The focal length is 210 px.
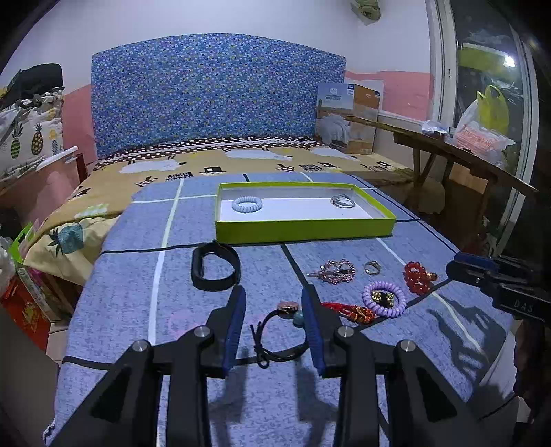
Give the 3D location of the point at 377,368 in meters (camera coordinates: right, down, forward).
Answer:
(0.039, 0.050, 0.061)

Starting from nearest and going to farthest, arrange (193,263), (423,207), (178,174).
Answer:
1. (193,263)
2. (178,174)
3. (423,207)

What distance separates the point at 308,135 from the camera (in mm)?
1583

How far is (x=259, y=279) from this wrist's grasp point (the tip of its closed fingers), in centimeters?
9.3

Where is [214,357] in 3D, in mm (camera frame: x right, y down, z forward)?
(-21, 43, 65)

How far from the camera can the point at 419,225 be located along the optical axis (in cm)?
36.1

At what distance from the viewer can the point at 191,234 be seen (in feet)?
0.935

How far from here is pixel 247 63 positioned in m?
1.101

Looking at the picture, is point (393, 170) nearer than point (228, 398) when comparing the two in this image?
No

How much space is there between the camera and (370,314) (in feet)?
0.588

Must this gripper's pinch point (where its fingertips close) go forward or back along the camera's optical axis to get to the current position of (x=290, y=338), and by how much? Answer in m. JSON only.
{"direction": "forward", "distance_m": 0.033}

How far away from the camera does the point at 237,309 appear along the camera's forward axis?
0.096 meters

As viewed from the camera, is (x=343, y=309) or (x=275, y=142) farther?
(x=275, y=142)

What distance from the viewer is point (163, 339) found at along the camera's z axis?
146 millimetres

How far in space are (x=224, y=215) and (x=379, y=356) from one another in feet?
1.009

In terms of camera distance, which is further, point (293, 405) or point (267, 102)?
point (267, 102)

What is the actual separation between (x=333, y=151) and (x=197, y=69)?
3.583ft

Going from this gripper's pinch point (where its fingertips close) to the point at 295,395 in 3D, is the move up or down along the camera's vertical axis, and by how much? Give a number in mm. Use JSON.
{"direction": "down", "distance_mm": 78}

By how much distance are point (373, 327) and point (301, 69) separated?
1.735 meters

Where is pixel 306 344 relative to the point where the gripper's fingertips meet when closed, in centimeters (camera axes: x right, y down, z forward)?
(2.8, 5.4, 2.6)

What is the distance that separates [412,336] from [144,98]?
1622 mm

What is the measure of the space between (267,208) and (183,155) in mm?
890

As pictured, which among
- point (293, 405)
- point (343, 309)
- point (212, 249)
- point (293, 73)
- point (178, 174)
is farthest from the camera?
point (293, 73)

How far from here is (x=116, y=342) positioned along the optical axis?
13.1 cm

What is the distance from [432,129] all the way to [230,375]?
3.640 ft

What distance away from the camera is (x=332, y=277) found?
0.738ft

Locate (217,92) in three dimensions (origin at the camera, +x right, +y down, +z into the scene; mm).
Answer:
(-375, -975, 1155)
